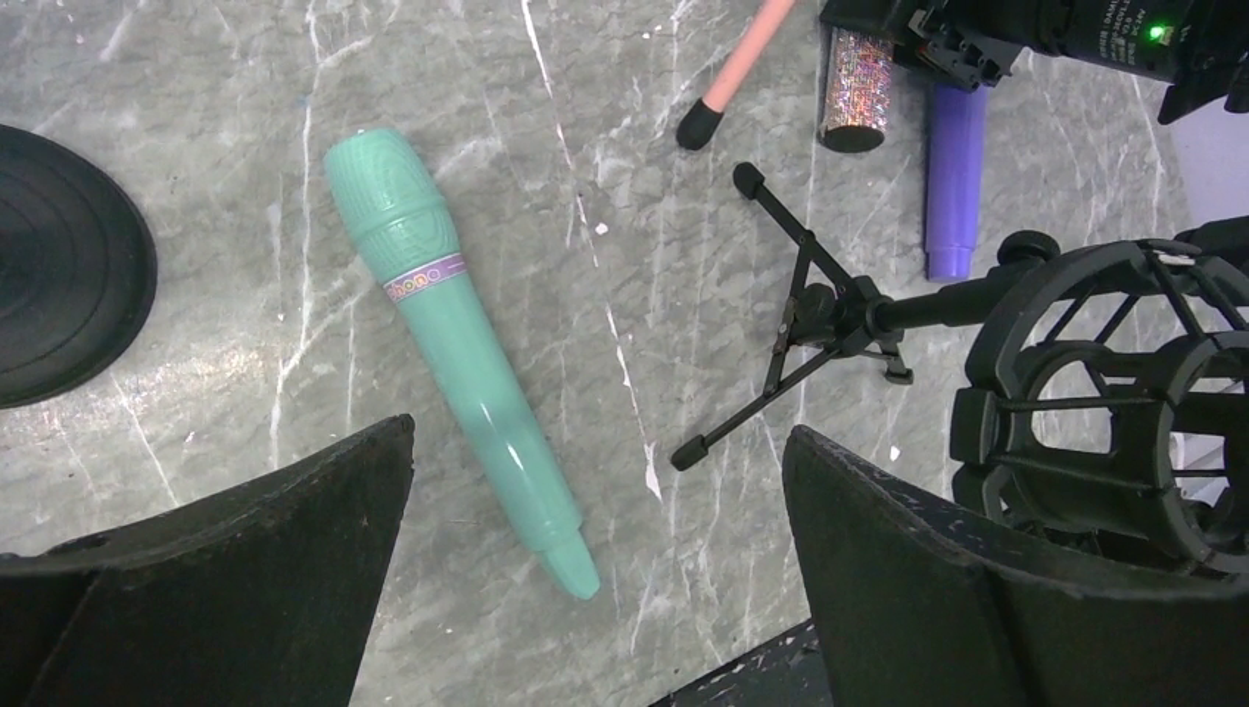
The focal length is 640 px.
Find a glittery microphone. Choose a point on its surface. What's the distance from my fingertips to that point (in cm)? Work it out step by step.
Where the fingertips would meet: at (596, 432), depth: about 14.9 cm
Glittery microphone: at (856, 84), depth: about 39.7 cm
Ahead = object depth - fingertip depth = 39.7 - 14.9 = 24.8 cm
Right of the fingertips: about 15.3 cm
Down from the fingertips: about -18.9 cm
Straight-line distance = sqrt(ahead^2 + right^2 + down^2) = sqrt(24.8^2 + 15.3^2 + (-18.9)^2) = 34.7 cm
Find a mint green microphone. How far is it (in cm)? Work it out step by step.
Position in the image: (388, 198)
Edges: (354, 137), (595, 592)
Size in pixels = sqrt((595 - 354)^2 + (592 - 137)^2) = 515 px
Physical size: about 23.3 cm
Depth = focal length * physical size / size in pixels = 640 * 23.3 / 515 = 29.0 cm
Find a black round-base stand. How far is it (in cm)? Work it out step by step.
Position in the image: (75, 239)
Edges: (78, 156), (78, 385)
Size in pixels = 385 - 156 = 229 px
Physical size: about 9.0 cm
Depth = focal length * physical size / size in pixels = 640 * 9.0 / 229 = 25.2 cm
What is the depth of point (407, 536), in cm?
29.8
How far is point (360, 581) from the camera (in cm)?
12.0
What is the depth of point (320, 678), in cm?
10.4
